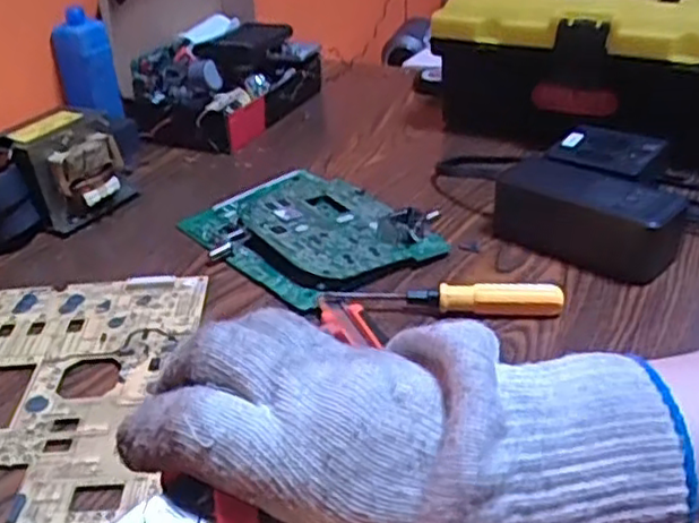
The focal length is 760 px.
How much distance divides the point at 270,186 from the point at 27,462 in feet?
1.148

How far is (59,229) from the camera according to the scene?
2.187ft

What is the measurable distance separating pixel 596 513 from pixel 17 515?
0.311 meters

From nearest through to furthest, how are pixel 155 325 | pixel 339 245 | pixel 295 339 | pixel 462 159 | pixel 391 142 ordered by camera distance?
pixel 295 339 < pixel 155 325 < pixel 339 245 < pixel 462 159 < pixel 391 142

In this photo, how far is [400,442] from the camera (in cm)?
20.9

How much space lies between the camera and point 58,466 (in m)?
0.418

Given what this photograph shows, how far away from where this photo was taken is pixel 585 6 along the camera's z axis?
2.167ft

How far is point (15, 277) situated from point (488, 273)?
388 millimetres

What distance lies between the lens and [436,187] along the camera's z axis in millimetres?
693

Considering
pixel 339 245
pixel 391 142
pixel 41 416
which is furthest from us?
pixel 391 142

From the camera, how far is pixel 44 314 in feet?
1.807

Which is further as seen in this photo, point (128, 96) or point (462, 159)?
point (128, 96)

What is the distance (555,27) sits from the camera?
67.2 cm

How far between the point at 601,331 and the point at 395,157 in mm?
308

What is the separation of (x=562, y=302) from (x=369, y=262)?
0.140 m

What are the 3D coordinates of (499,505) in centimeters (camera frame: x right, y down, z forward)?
(4.0, 6.5, 20.3)

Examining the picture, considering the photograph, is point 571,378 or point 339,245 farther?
point 339,245

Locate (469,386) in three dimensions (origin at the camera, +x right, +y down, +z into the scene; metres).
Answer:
(0.033, 0.035, 0.211)

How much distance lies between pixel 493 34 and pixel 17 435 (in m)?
0.527

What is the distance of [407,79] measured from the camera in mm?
903

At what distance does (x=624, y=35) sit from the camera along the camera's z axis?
0.635 m

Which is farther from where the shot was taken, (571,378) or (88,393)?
(88,393)

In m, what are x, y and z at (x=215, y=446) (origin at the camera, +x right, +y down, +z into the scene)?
(-0.038, 0.052, 0.210)
